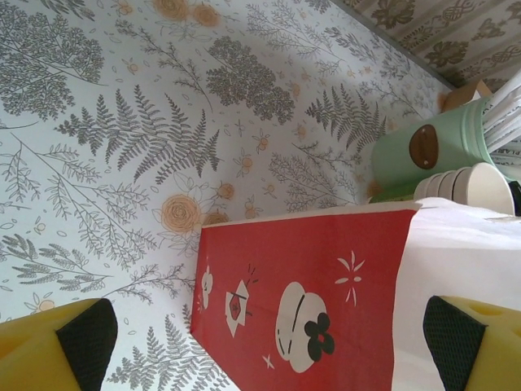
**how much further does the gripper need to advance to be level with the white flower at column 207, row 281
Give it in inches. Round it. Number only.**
6

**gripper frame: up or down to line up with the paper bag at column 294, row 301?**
down

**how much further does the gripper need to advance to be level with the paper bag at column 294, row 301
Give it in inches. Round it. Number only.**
2

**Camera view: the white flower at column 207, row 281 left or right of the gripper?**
left

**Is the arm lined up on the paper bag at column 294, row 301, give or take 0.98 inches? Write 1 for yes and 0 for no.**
0

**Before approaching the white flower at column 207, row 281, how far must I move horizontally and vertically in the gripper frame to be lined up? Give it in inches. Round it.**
2 left, 5 down

